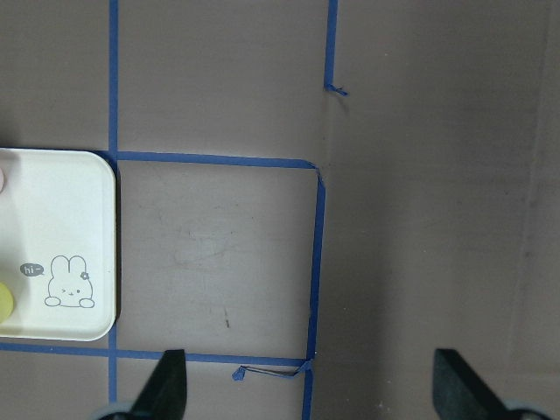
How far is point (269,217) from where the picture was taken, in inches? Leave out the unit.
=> 18.5
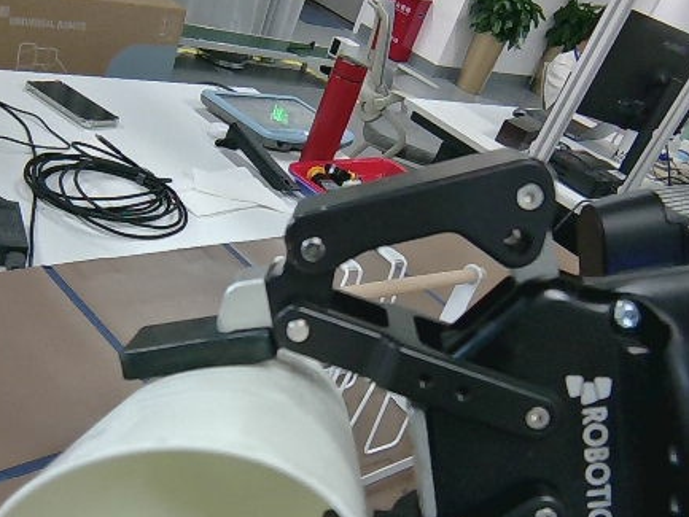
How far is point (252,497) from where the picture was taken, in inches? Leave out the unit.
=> 7.1
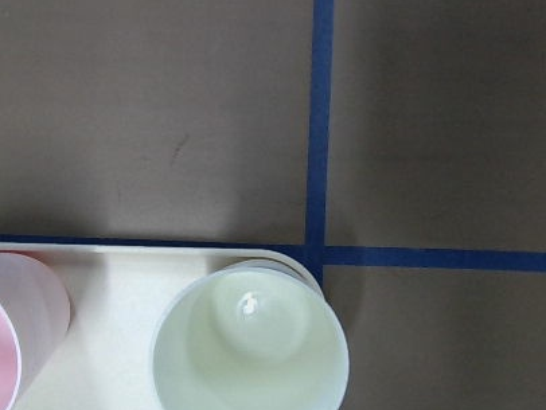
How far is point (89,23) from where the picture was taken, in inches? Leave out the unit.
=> 12.0
